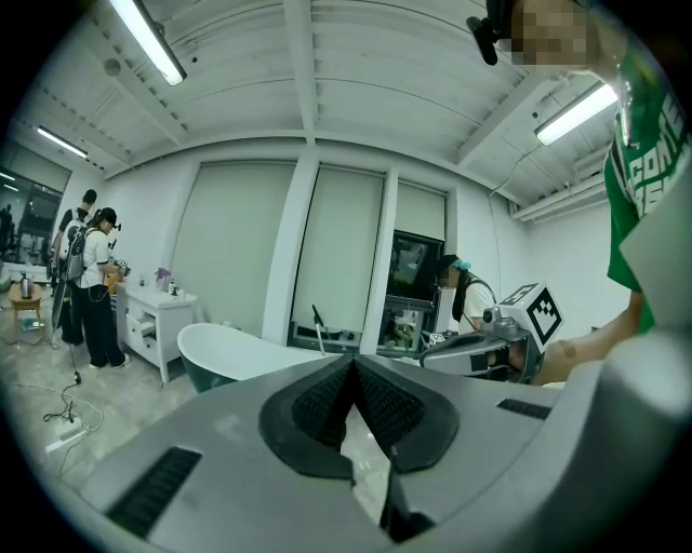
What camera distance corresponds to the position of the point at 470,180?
1.694 metres

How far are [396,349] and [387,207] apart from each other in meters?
1.601

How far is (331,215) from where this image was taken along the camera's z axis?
1.754m

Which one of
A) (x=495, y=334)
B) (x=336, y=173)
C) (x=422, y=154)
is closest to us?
(x=495, y=334)

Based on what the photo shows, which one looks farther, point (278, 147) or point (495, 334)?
point (278, 147)

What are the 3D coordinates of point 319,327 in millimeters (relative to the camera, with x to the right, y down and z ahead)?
(-286, 509, 1558)

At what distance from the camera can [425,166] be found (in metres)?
1.618

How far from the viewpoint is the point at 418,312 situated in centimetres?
187.3

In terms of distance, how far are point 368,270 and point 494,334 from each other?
158.5 centimetres

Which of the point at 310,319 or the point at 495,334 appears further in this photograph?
the point at 310,319

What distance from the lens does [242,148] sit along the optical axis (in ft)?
4.904

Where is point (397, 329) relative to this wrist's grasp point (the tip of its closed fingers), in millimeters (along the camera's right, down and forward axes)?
(564, 579, 1718)

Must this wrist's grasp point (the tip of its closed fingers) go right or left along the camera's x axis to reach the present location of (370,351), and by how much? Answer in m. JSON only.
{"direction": "right", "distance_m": 0.207}

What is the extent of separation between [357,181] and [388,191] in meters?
0.431

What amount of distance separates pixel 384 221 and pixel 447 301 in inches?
44.36

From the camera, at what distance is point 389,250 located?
156.4cm

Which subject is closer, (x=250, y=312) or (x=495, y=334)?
(x=495, y=334)

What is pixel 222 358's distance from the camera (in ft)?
3.574

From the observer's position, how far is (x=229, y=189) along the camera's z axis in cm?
165.7

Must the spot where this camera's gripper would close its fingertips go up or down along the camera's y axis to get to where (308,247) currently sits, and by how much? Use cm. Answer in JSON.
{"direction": "up", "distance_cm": 36.1}

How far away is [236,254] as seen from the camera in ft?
5.350

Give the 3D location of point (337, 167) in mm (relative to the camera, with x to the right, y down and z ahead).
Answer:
(-129, -1307, 1757)

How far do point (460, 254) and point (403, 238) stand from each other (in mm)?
668

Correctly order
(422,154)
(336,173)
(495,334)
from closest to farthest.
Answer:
(495,334)
(422,154)
(336,173)

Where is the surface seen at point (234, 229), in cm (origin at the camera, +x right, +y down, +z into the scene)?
(-133.1, -54.6, 164.1)

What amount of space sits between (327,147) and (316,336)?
6.987 ft

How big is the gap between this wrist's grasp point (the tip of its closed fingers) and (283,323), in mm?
1561
